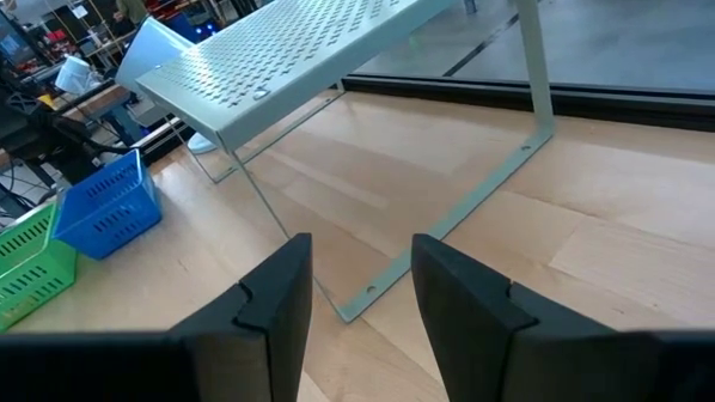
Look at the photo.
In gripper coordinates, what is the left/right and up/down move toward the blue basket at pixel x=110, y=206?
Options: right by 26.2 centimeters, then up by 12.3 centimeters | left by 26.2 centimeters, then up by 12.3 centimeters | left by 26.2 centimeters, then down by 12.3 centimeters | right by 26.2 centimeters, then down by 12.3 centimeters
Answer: left by 26.2 centimeters, then down by 12.3 centimeters
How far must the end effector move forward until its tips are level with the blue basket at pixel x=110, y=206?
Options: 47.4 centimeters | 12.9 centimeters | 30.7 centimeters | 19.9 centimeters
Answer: 30.7 centimeters
